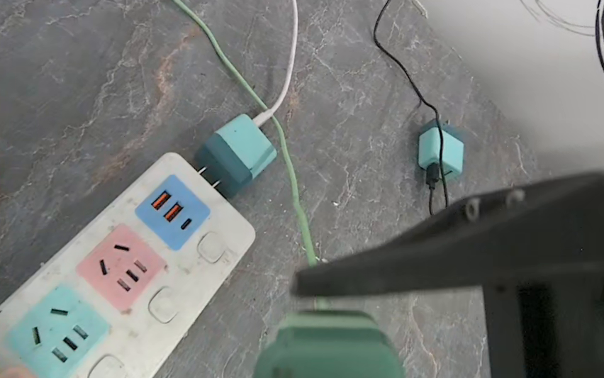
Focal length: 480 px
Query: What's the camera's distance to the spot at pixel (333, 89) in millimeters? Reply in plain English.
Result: It's 446 mm away.
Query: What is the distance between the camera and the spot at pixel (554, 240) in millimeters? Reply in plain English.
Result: 104 mm or so.
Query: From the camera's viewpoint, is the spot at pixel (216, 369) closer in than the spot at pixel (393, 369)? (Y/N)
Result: N
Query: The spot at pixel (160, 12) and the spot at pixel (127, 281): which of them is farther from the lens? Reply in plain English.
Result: The spot at pixel (160, 12) sits farther back.
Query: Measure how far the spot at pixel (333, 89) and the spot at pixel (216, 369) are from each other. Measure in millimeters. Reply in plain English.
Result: They're about 250 mm apart.
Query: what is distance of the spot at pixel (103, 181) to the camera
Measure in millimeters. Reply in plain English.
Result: 315 mm.
